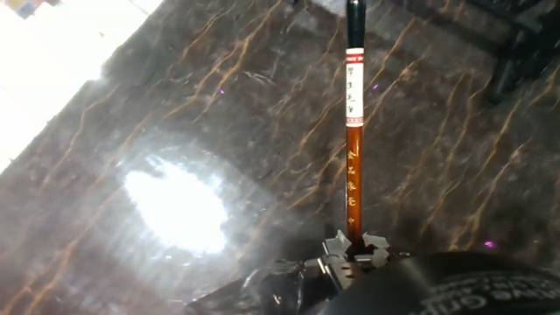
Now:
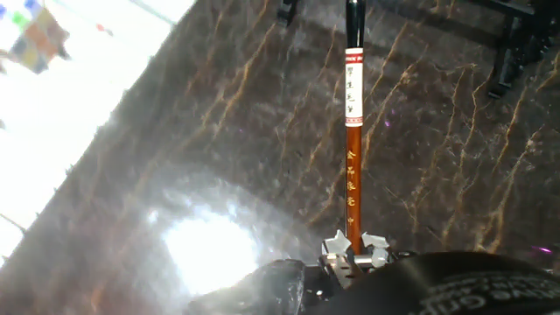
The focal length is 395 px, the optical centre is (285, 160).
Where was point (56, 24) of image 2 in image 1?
out of view
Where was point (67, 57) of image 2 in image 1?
out of view
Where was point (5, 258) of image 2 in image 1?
out of view
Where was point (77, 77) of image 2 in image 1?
out of view
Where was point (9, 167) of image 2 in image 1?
out of view
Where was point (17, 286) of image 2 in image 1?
out of view
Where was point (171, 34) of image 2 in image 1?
out of view
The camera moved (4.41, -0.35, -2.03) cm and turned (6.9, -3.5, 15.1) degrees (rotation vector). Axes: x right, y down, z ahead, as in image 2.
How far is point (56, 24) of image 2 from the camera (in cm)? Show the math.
Same point in image 1: out of view, so can't triangulate
Depth ≈ 46.7 cm
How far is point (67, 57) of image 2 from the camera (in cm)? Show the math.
Same point in image 1: out of view, so can't triangulate
Depth ≈ 45.5 cm
